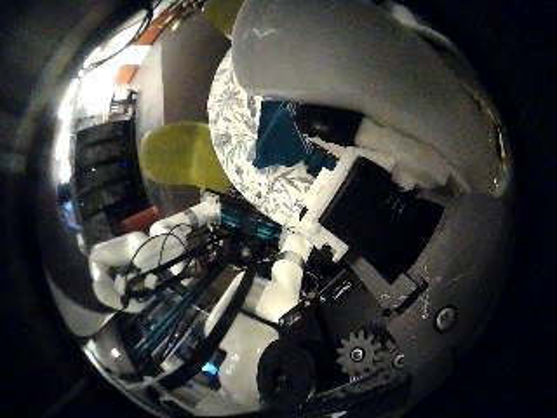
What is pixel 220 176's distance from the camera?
1107mm

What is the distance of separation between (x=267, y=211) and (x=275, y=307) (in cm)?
30.7

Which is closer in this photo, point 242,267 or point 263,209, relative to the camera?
point 263,209

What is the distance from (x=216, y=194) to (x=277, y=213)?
1.129 feet

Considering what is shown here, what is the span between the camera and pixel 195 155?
89.2cm

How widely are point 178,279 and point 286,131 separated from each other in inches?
20.85

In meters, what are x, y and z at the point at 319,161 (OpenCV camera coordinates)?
(0.107, -0.115, 0.320)

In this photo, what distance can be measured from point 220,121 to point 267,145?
0.26 metres

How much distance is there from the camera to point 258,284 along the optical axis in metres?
0.31

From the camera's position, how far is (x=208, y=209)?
596mm

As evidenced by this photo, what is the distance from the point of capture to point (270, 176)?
0.43 m

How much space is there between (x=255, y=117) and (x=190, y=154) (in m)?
0.75

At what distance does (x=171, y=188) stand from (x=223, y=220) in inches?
77.96

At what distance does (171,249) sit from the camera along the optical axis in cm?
36.4

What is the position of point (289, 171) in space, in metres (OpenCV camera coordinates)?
(0.039, -0.108, 0.405)

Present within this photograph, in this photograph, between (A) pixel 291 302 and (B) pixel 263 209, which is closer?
(A) pixel 291 302

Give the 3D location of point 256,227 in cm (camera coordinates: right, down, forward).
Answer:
(-9.4, 9.6, 60.6)

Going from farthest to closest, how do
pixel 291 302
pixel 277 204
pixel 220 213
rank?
1. pixel 220 213
2. pixel 277 204
3. pixel 291 302

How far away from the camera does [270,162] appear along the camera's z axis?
35.2cm

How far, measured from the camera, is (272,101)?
1.088ft

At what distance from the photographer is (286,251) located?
17.07 inches

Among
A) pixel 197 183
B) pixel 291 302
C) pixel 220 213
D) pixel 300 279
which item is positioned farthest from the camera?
pixel 197 183

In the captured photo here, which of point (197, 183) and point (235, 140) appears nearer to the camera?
point (235, 140)
